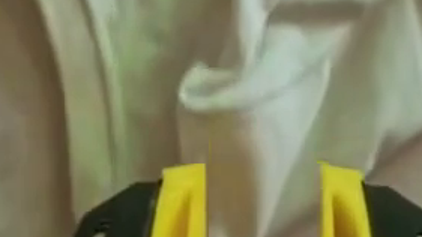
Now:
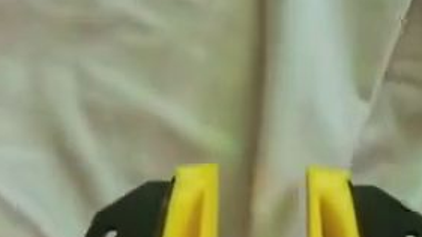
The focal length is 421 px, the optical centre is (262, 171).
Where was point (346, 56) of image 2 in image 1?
out of view
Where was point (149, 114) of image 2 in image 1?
out of view
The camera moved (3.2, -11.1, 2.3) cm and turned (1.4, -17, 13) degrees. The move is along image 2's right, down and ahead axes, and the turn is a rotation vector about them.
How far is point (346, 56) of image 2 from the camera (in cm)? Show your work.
Match in image 1: out of view, so can't triangulate
Estimated depth ≈ 18.2 cm
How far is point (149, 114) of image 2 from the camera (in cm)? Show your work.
Match in image 1: out of view, so can't triangulate
Estimated depth ≈ 17.3 cm
